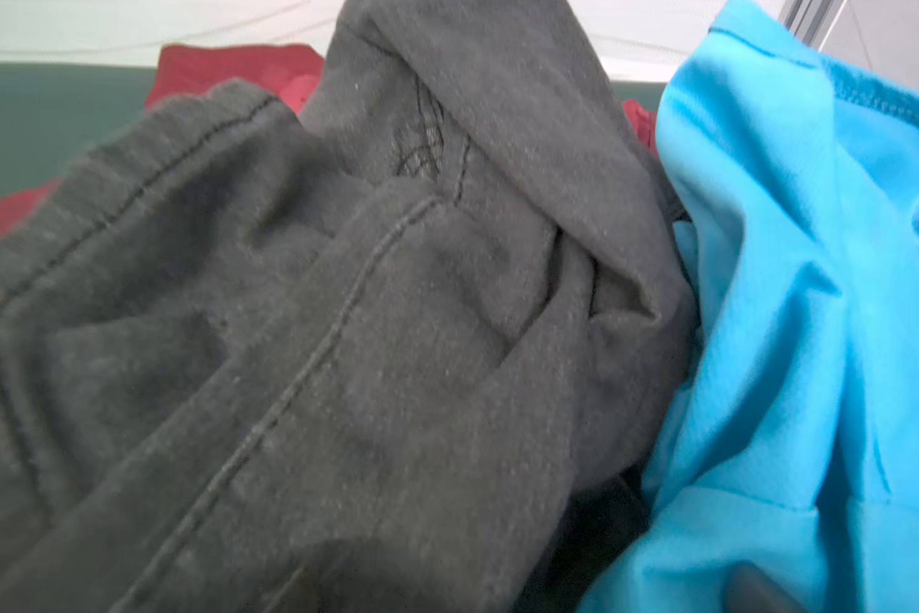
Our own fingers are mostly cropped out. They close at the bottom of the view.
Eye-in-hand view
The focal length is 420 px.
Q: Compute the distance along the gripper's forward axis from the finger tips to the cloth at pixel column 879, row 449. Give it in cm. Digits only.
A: 1.0
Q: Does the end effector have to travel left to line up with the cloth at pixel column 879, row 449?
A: No
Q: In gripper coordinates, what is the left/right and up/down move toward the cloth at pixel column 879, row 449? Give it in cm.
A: 8.3 right, 2.9 up
